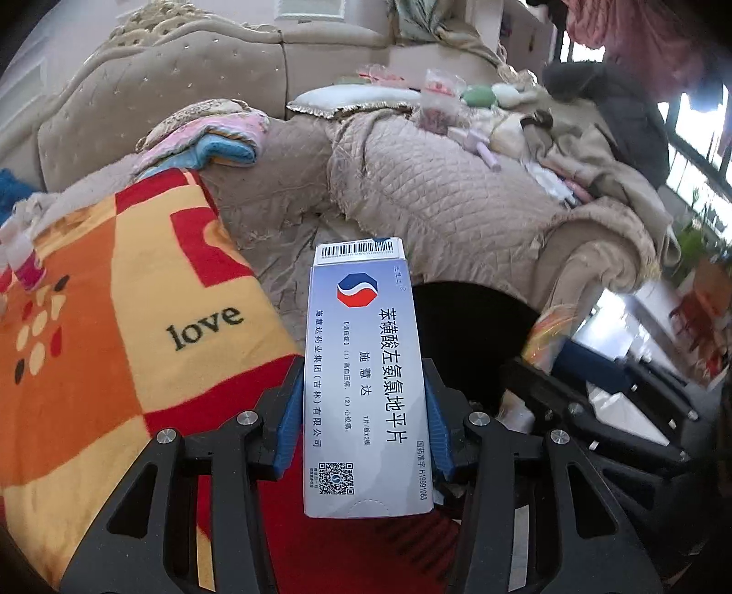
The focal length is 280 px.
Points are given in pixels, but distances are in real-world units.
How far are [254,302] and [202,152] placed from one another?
78.8 centimetres

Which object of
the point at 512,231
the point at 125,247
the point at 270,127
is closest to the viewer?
the point at 125,247

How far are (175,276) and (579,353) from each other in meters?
0.30

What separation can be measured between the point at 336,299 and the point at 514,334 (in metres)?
0.20

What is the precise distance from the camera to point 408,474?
0.08m

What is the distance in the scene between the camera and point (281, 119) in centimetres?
132.6

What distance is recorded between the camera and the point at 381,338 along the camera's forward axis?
111mm

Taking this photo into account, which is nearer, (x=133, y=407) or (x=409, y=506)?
(x=409, y=506)

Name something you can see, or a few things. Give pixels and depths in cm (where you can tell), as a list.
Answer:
- bin [471,329]: 25.7 cm
- pale blue medicine box [364,366]: 10.5 cm
- small bottle [25,265]

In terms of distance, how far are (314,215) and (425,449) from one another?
1.16m

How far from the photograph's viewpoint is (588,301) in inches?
19.82

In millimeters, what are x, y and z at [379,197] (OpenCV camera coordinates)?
(59, -338, 901)

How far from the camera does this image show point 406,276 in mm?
126

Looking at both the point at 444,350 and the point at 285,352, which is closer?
the point at 285,352

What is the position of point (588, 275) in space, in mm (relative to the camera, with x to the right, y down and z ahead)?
(454, -46, 431)

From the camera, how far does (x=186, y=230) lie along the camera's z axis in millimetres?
254

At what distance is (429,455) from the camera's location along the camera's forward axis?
86mm

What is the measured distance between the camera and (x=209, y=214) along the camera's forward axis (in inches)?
11.32
